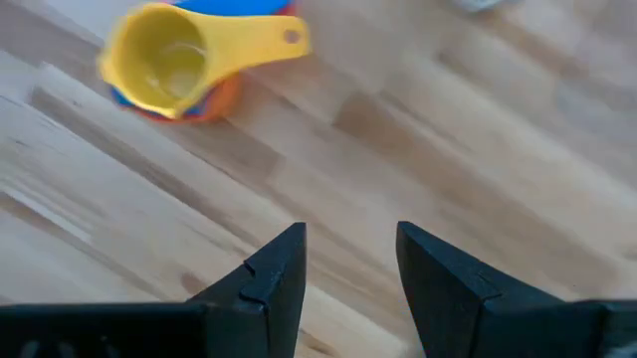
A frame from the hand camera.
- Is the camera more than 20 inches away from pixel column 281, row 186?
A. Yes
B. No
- B.
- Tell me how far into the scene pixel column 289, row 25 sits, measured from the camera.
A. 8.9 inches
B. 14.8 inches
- A.
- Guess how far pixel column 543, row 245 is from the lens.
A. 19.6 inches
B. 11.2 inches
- B.
